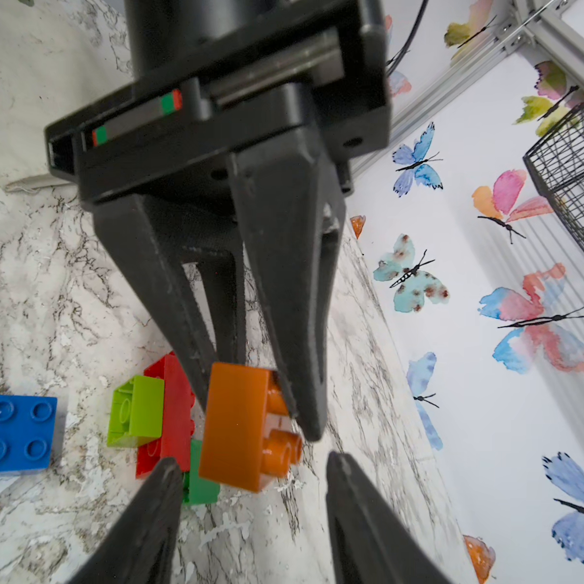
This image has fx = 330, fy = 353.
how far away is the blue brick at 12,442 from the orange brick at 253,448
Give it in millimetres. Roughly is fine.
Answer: 130 mm
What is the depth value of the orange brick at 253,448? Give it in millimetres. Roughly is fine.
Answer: 87 mm
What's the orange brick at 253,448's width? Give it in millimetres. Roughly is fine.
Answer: 29 mm
